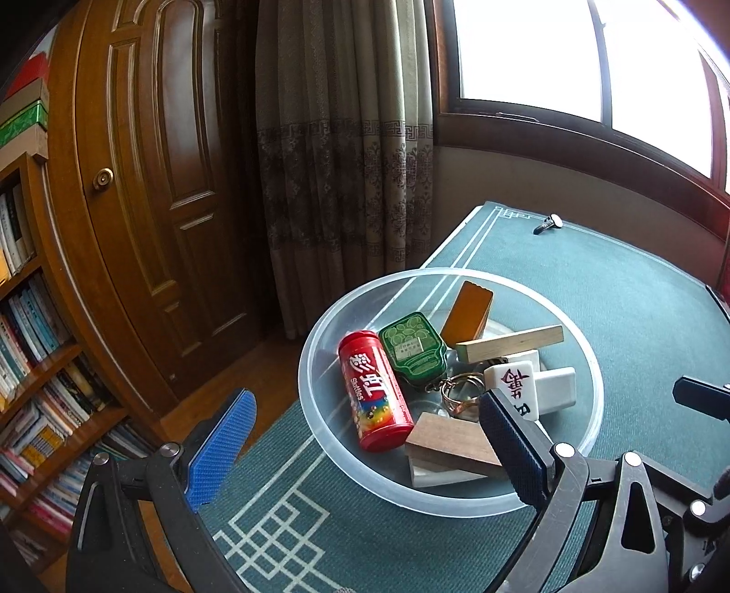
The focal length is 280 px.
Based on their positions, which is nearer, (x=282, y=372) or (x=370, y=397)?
(x=370, y=397)

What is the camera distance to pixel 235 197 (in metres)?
0.934

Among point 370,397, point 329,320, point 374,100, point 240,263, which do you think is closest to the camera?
point 370,397

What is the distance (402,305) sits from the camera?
11.05 inches

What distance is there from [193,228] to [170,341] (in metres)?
0.429

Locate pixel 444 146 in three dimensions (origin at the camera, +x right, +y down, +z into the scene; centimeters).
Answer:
(25.0, -51.3, 75.5)

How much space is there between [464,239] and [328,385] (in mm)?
331

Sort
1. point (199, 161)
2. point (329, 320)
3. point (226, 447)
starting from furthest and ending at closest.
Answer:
point (199, 161), point (329, 320), point (226, 447)

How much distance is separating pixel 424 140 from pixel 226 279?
884mm

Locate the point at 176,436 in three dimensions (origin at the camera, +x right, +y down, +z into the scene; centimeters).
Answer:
(-74.1, 50.4, 83.4)

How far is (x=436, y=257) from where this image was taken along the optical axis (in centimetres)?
37.1

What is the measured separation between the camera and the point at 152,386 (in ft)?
2.717

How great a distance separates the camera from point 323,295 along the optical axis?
1.084 metres

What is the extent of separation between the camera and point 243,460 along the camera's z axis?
159mm

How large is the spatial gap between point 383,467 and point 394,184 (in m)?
0.772

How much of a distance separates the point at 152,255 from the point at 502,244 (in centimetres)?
99.4

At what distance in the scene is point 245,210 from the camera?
990mm

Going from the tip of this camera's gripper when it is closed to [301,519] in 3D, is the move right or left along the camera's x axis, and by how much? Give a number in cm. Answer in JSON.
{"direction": "left", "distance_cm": 3.7}

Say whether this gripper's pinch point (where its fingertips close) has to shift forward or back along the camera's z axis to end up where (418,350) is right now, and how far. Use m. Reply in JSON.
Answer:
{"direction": "forward", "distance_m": 0.068}

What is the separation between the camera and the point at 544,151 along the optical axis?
0.577 meters

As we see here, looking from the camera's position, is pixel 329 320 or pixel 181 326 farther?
pixel 181 326

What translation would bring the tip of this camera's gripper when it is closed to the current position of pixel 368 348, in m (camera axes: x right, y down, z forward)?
(0.003, -0.006, 0.071)

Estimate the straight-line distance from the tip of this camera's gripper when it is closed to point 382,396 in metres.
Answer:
0.043

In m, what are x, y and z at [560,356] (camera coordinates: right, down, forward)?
(0.167, 0.041, 0.194)

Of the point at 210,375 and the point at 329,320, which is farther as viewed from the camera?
the point at 210,375

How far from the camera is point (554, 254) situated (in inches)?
14.57

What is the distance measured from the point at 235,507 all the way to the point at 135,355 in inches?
37.97
